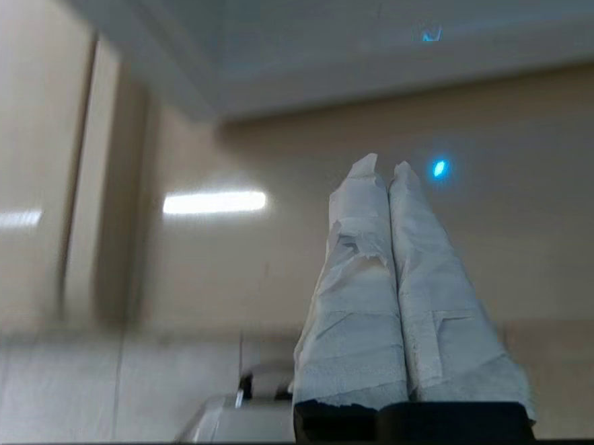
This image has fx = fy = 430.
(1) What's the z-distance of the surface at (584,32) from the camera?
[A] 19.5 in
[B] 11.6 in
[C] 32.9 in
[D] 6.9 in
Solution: D
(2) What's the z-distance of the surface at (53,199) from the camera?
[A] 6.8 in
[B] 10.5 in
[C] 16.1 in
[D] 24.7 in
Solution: B
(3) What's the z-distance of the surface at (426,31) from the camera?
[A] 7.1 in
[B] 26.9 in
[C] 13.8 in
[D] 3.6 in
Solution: A
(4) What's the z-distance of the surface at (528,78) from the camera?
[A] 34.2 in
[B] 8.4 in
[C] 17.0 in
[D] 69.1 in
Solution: B
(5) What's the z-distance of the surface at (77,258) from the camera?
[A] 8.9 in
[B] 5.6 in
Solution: A
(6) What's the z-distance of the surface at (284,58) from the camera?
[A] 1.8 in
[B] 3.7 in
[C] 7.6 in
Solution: C
